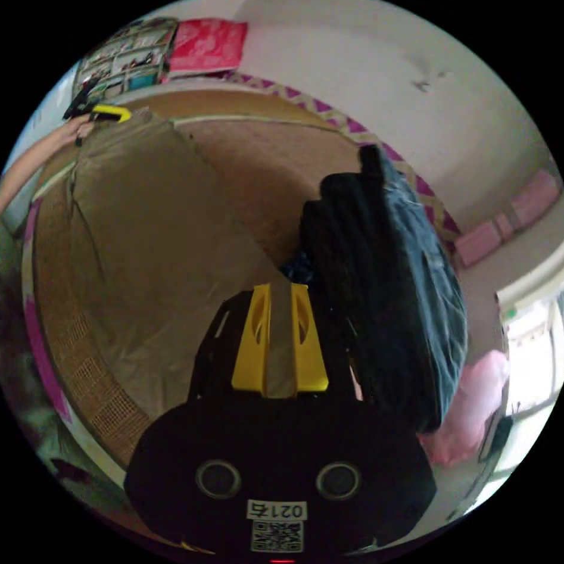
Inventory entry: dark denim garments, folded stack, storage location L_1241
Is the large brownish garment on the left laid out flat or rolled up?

Laid out flat

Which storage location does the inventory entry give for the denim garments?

L_1241

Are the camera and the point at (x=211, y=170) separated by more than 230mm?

Yes

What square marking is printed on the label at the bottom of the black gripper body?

It is a black-and-white QR code.

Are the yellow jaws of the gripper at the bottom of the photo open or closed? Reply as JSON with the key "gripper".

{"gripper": "open"}

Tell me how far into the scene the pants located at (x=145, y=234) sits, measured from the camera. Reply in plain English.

The z-distance from the camera to the pants located at (x=145, y=234) is 246mm.

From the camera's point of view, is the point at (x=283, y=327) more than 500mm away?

No

